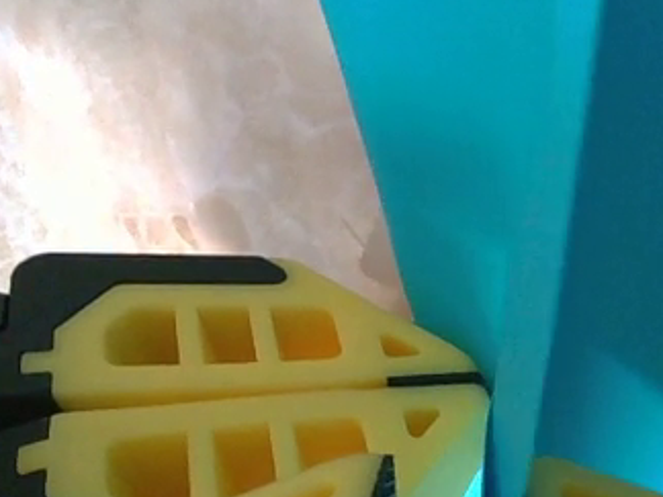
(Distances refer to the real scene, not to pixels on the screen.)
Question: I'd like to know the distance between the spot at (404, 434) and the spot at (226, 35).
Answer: 89 millimeters.

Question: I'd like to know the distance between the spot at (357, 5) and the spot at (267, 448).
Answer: 68 millimeters.

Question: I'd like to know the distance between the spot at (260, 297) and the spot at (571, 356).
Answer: 49 millimeters.

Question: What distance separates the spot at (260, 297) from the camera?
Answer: 129 millimeters.

